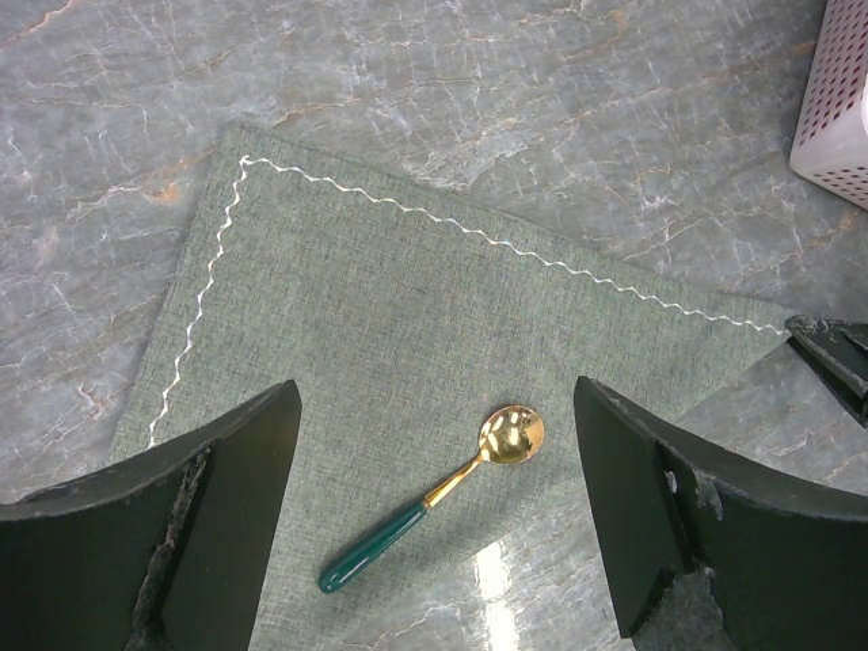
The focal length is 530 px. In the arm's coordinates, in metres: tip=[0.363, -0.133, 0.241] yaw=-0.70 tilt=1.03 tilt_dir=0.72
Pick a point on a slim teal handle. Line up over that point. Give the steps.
Slim teal handle: pixel (357, 559)
Going straight down, the gripper lands at: (364, 398)
Gap right in the picture: about -0.005 m
Gap up in the picture: about -0.105 m
Picture right, in the arm's axes = (cos(yaw), sin(yaw)) = (cos(-0.70), sin(-0.70)) = (0.765, -0.644)
Picture up, in the arm's axes = (-sin(yaw), cos(yaw)) = (0.644, 0.765)
Move = gap right * picture right + gap up * picture up = -0.005 * (0.765, -0.644) + (-0.105) * (0.644, 0.765) = (-0.071, -0.077) m
Goal = tip + move = (0.363, -0.133) + (-0.071, -0.077) = (0.292, -0.210) m
Distance to move = sqrt((-0.071)^2 + (-0.077)^2) = 0.105 m
Already lined up (within 0.02 m)? 0.105 >= 0.02, so no
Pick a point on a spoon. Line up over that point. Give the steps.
Spoon: pixel (510, 434)
Going straight down, the gripper lands at: (364, 398)
Gap right in the picture: about 0.105 m
Gap up in the picture: about -0.027 m
Picture right, in the arm's axes = (cos(yaw), sin(yaw)) = (cos(-0.70), sin(-0.70)) = (0.765, -0.644)
Picture up, in the arm's axes = (-sin(yaw), cos(yaw)) = (0.644, 0.765)
Move = gap right * picture right + gap up * picture up = 0.105 * (0.765, -0.644) + (-0.027) * (0.644, 0.765) = (0.063, -0.088) m
Goal = tip + move = (0.363, -0.133) + (0.063, -0.088) = (0.426, -0.221) m
Distance to move = sqrt(0.063^2 + (-0.088)^2) = 0.108 m
Already lined up (within 0.02 m)? 0.108 >= 0.02, so no
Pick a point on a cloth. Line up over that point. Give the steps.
Cloth: pixel (417, 311)
Going straight down, the gripper lands at: (364, 398)
Gap right in the picture: about 0.037 m
Gap up in the picture: about 0.062 m
Picture right, in the arm's axes = (cos(yaw), sin(yaw)) = (cos(-0.70), sin(-0.70)) = (0.765, -0.644)
Picture up, in the arm's axes = (-sin(yaw), cos(yaw)) = (0.644, 0.765)
Move = gap right * picture right + gap up * picture up = 0.037 * (0.765, -0.644) + 0.062 * (0.644, 0.765) = (0.068, 0.024) m
Goal = tip + move = (0.363, -0.133) + (0.068, 0.024) = (0.431, -0.109) m
Distance to move = sqrt(0.068^2 + 0.024^2) = 0.072 m
Already lined up (within 0.02 m)? 0.072 >= 0.02, so no
